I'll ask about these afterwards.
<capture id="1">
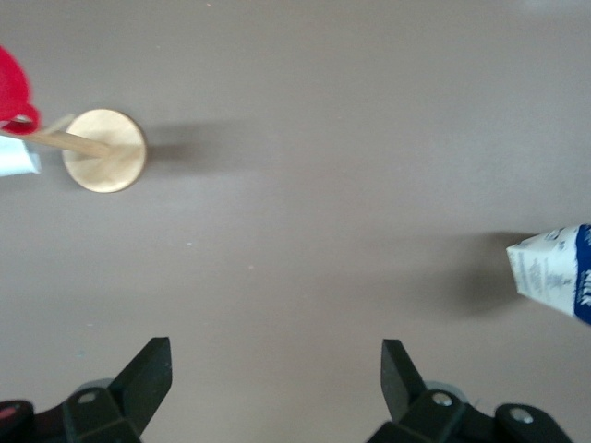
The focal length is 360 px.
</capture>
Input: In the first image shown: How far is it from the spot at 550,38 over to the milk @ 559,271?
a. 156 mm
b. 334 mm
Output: b
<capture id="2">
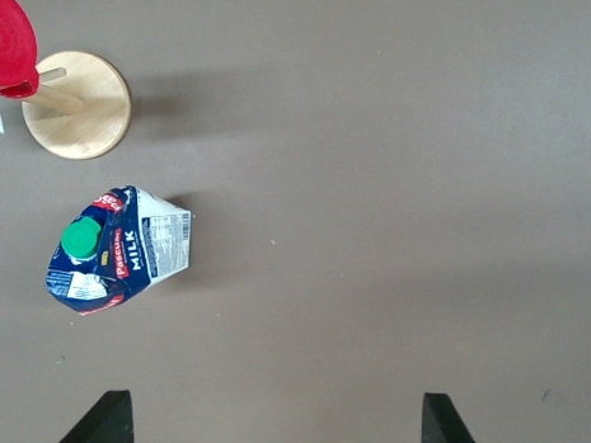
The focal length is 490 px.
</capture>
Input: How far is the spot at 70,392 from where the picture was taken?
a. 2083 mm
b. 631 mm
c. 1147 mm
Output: b
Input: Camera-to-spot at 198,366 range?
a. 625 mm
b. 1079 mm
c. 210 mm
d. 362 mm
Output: a
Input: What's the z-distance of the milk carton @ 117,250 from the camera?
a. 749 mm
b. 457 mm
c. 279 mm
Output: b
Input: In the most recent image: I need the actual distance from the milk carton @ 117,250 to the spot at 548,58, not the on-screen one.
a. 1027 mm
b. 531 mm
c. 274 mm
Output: b
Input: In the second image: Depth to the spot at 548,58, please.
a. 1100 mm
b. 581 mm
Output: b
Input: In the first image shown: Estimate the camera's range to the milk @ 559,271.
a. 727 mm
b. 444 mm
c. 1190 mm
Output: b
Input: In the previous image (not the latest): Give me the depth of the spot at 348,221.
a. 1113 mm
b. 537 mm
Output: b
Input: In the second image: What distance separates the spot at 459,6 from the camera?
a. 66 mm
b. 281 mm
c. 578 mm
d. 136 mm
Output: c
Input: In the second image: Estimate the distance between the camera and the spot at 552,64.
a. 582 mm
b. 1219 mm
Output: a
